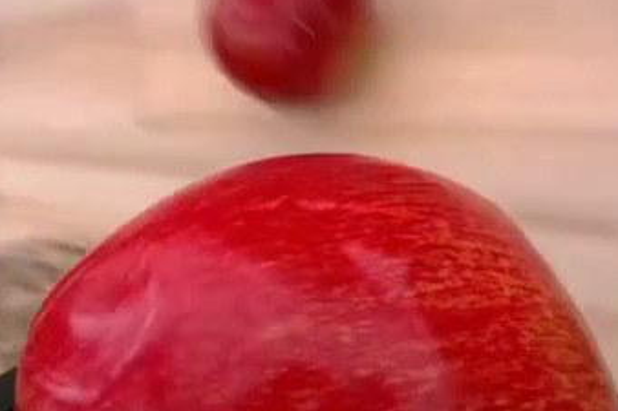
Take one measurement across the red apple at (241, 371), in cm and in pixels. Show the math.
True span ≈ 7.0 cm
Opposite edges: (21, 371), (606, 371)
Apparent span = 606 - 21 = 585 px
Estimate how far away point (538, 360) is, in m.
0.06
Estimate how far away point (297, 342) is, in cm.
6.2
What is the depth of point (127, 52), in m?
0.35
